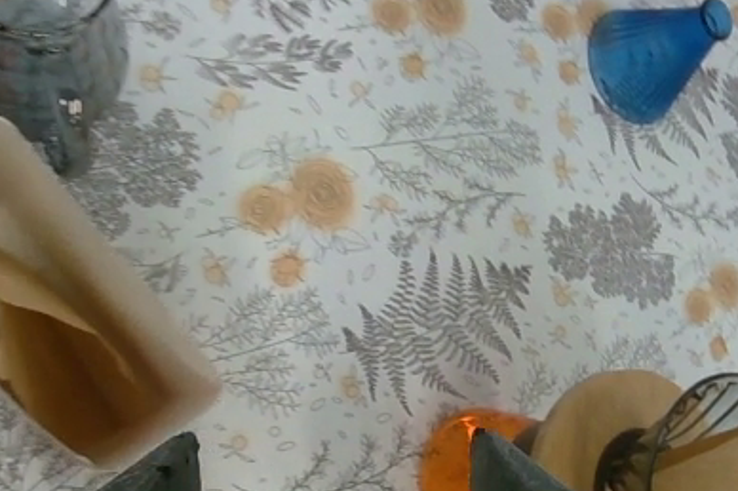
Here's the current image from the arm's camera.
From the fingertips, the distance to the brown paper coffee filter at <67, 375> comes to 24cm.
